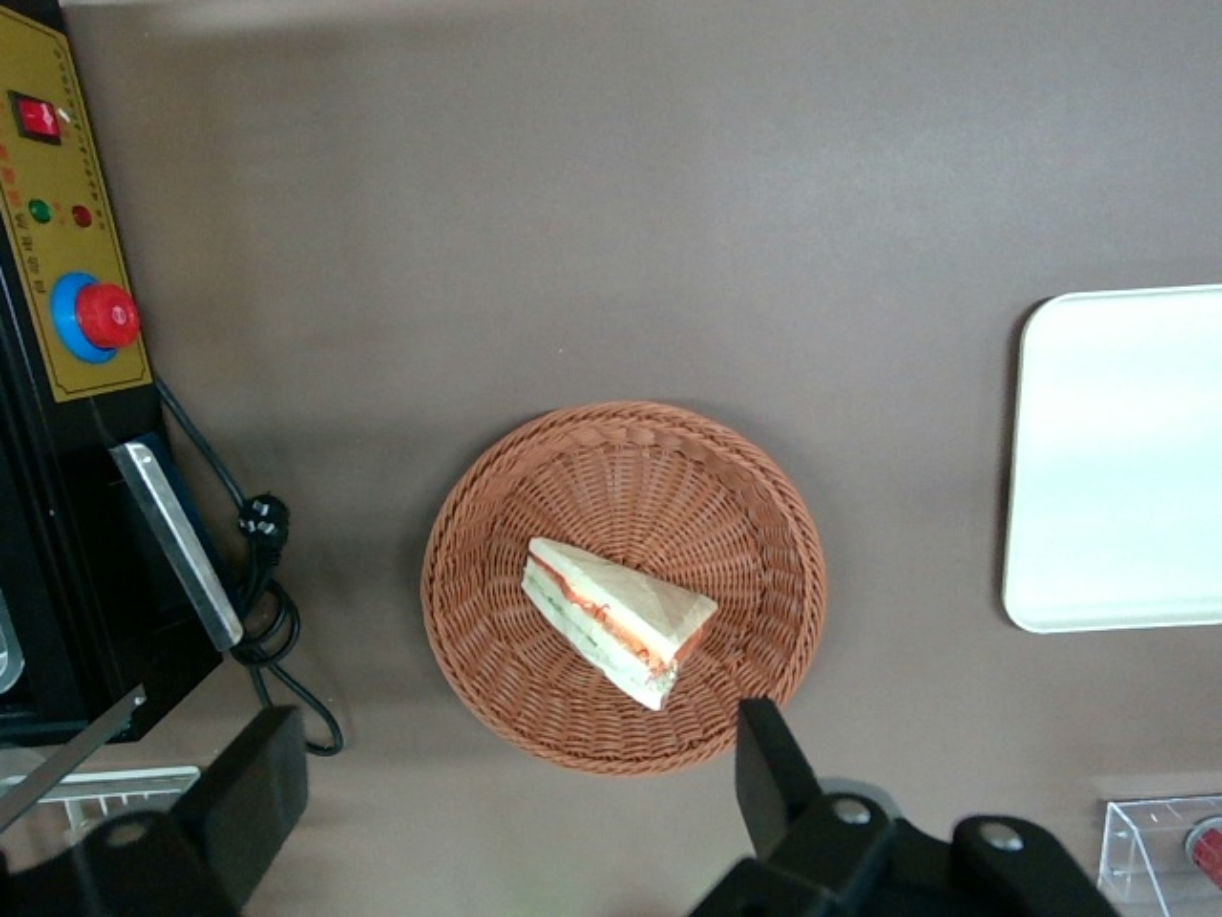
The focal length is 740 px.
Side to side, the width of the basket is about 29.1 cm.
